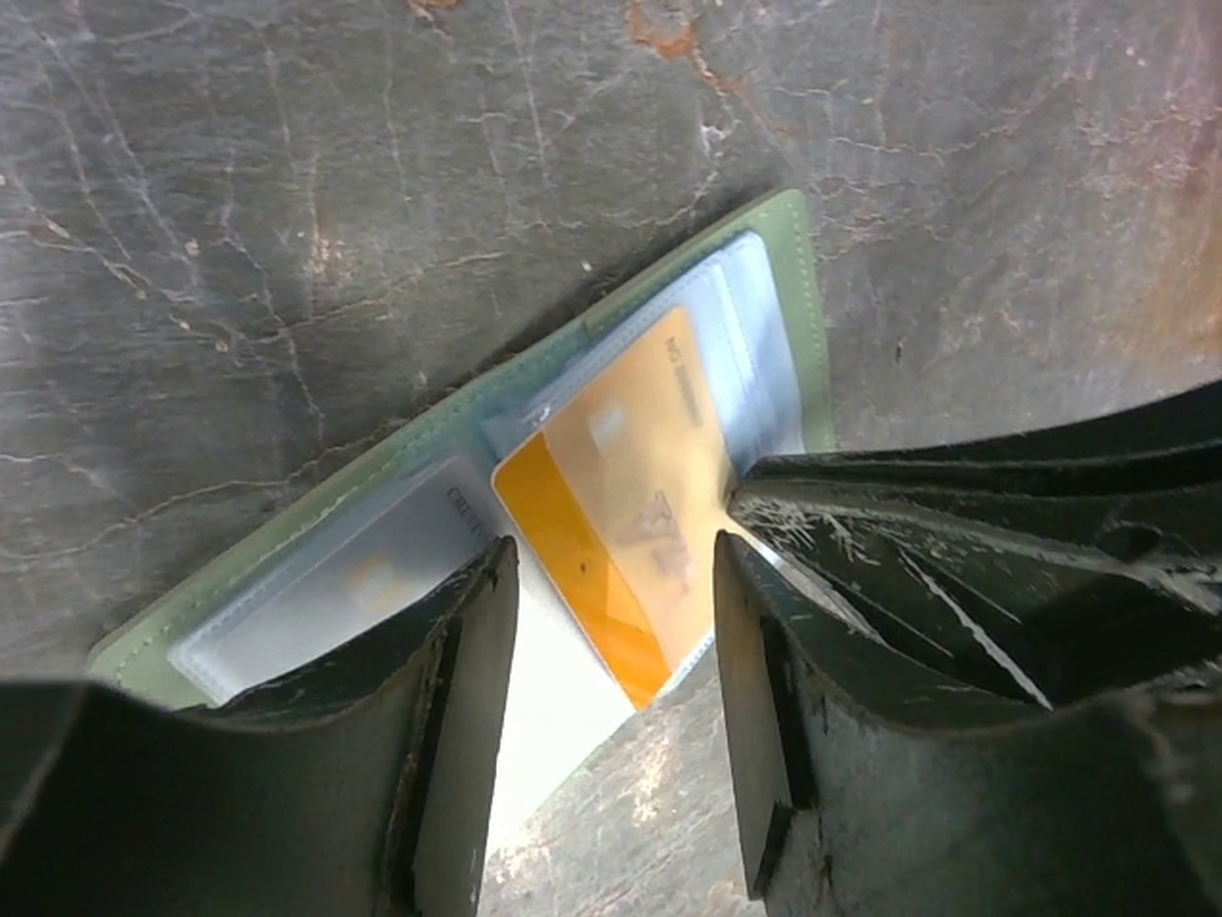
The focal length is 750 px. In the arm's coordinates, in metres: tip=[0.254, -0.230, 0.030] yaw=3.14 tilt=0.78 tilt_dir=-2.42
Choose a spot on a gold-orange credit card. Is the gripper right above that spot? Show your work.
Gold-orange credit card: at (613, 491)
Where the gripper would land: (590, 545)
Gap right in the picture ≈ 0.006 m
Gap up in the picture ≈ 0.010 m
Picture right, in the arm's axes = (cos(yaw), sin(yaw)) = (cos(3.14), sin(3.14)) = (-1.000, 0.002)
Picture up, in the arm's axes = (-sin(yaw), cos(yaw)) = (-0.002, -1.000)
Move = gap right * picture right + gap up * picture up = 0.006 * (-1.000, 0.002) + 0.010 * (-0.002, -1.000) = (-0.006, -0.010) m
Goal = tip + move = (0.254, -0.230) + (-0.006, -0.010) = (0.248, -0.240) m
Distance to move = sqrt((-0.006)^2 + (-0.010)^2) = 0.012 m
Lined up (within 0.02 m)? 0.012 < 0.02, so yes
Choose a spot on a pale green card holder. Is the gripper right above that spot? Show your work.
Pale green card holder: at (128, 660)
Where the gripper would land: (590, 545)
Gap right in the picture ≈ -0.082 m
Gap up in the picture ≈ -0.001 m
Picture right, in the arm's axes = (cos(yaw), sin(yaw)) = (cos(3.14), sin(3.14)) = (-1.000, 0.002)
Picture up, in the arm's axes = (-sin(yaw), cos(yaw)) = (-0.002, -1.000)
Move = gap right * picture right + gap up * picture up = -0.082 * (-1.000, 0.002) + (-0.001) * (-0.002, -1.000) = (0.082, 0.001) m
Goal = tip + move = (0.254, -0.230) + (0.082, 0.001) = (0.336, -0.229) m
Distance to move = sqrt(0.082^2 + 0.001^2) = 0.082 m
Lined up (within 0.02 m)? 0.082 >= 0.02, so no
